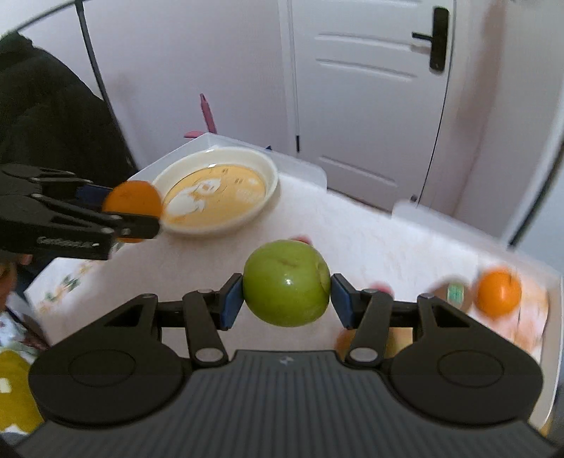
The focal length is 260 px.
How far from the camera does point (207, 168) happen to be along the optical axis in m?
0.445

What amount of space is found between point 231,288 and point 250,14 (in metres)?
1.237

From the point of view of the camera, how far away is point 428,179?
3.737 feet

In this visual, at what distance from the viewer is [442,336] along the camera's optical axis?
57 mm

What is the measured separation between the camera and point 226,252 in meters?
0.317

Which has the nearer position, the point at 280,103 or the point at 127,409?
the point at 127,409

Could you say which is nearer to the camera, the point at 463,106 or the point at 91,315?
the point at 91,315

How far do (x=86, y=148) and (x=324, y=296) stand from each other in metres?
0.700

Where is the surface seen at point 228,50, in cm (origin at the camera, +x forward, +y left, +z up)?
(93.2, 23.9, 70.2)

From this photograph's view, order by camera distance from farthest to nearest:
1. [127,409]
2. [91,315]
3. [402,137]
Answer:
[402,137] → [91,315] → [127,409]

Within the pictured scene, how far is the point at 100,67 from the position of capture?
1.839ft

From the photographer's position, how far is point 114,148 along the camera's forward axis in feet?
2.051

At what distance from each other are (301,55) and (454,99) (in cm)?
76.0

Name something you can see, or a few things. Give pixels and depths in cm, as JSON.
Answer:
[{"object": "green apple", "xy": [286, 284], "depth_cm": 11.8}]

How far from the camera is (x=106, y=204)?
18.8 cm

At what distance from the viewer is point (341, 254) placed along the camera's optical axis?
1.000ft

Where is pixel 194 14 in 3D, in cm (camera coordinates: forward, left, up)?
(72.0, 34.0, 75.0)

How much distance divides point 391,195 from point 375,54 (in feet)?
2.423
